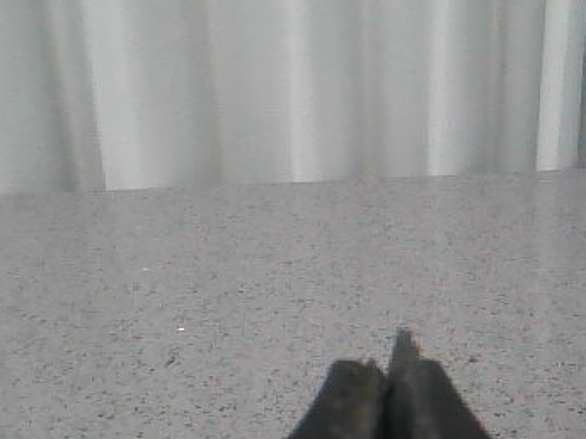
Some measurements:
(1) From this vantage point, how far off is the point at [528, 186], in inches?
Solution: The estimated depth of the point at [528, 186] from the camera is 30 in.
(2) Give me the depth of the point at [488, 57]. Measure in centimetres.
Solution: The point at [488, 57] lies at roughly 77 cm from the camera.
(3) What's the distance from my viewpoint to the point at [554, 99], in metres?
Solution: Seen from the camera, the point at [554, 99] lies at a depth of 0.77 m.
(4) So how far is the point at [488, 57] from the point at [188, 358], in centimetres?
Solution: The actual distance between the point at [488, 57] and the point at [188, 358] is close to 42 cm.
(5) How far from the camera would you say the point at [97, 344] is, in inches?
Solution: From the viewpoint of this photo, the point at [97, 344] is 21 in away.
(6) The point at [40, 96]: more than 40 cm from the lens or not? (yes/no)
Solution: Yes
